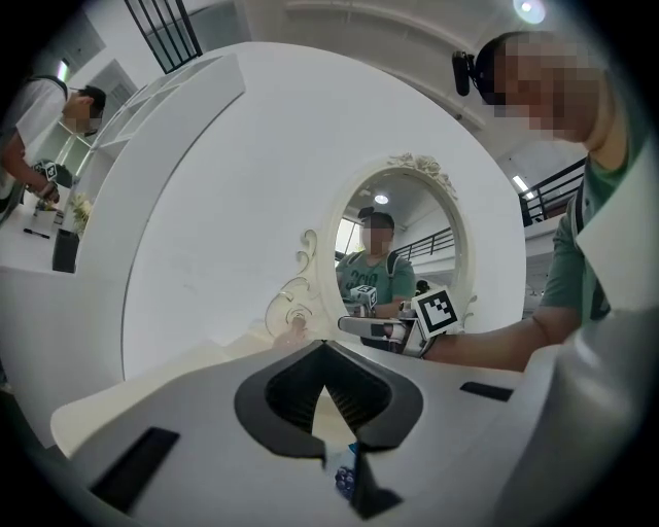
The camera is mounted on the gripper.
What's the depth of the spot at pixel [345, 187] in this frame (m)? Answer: 0.428 m
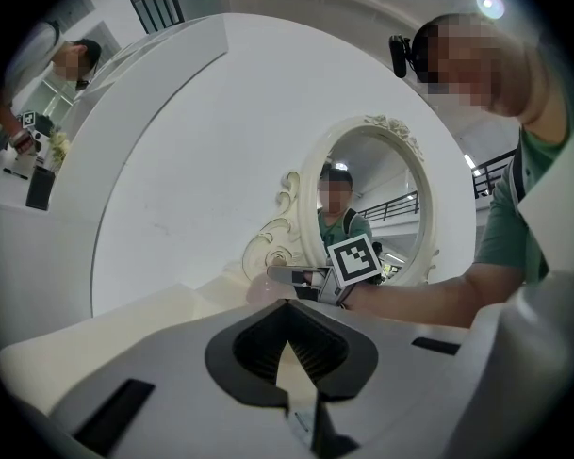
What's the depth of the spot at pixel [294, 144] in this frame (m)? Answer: 0.396 m
